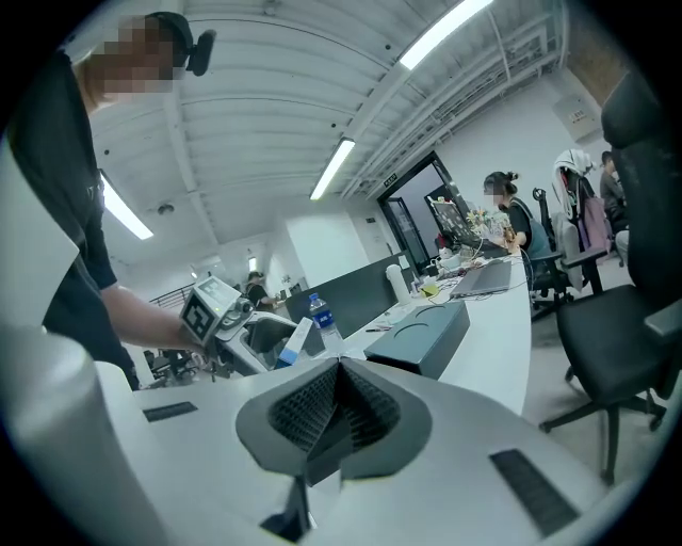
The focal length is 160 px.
Operator: Is pixel <428, 211> more distant from the camera than 4 m? (Y/N)
Robot: N
Operator: Range to pixel <406, 156>? No need to be exact.
Robot: 2.5 m
Operator: I want to know how far pixel <392, 147> is from the camera. No need to be exact.
Robot: 2.1 m
Operator: Hey, which is nearer the camera, pixel <441, 147> or the box located at <417, 342>?
Robot: the box located at <417, 342>
Operator: What is the depth separation between pixel <339, 256> and pixel <395, 217>, the farther of the two? No need to be exact.
Robot: 0.7 m
